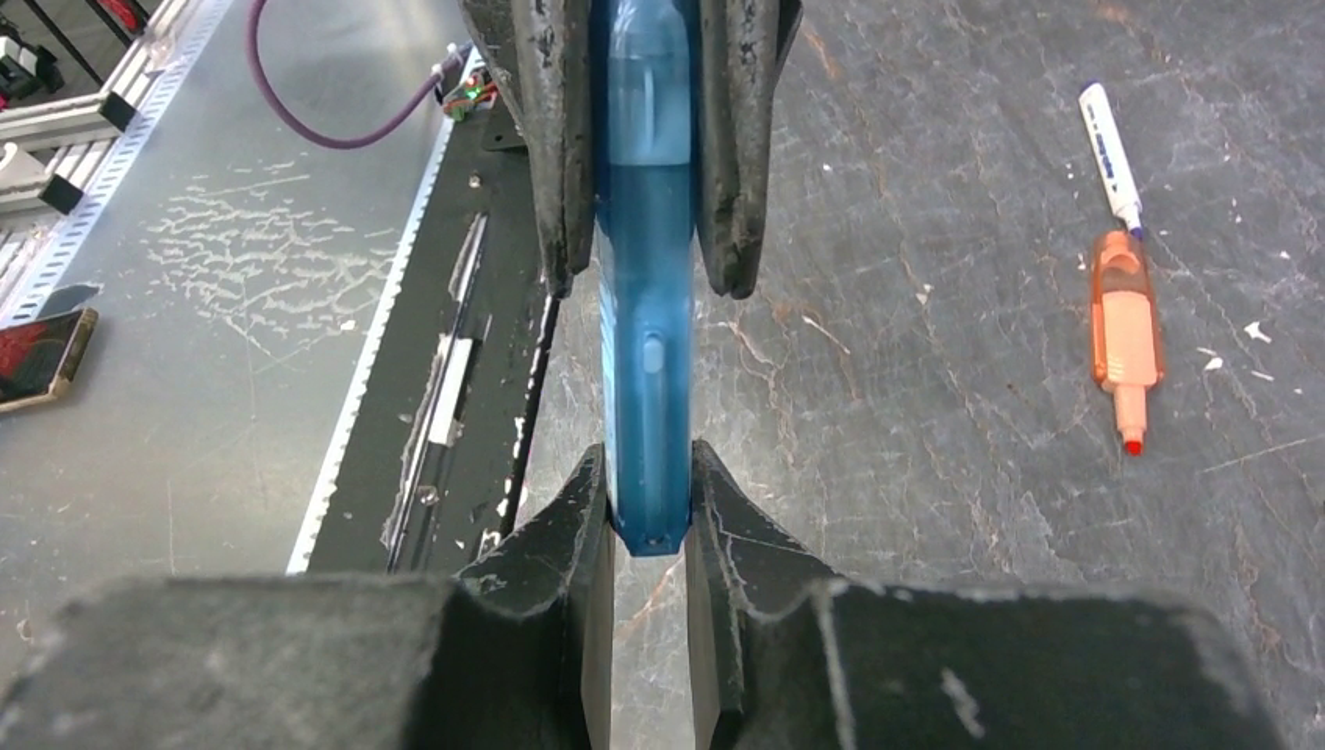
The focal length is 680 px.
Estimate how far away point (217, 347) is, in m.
0.47
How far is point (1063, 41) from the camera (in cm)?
41.1
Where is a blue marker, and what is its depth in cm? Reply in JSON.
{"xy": [622, 86], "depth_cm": 7.8}
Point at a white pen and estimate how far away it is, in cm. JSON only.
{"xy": [1102, 128], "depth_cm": 36.5}
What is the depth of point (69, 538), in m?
0.43
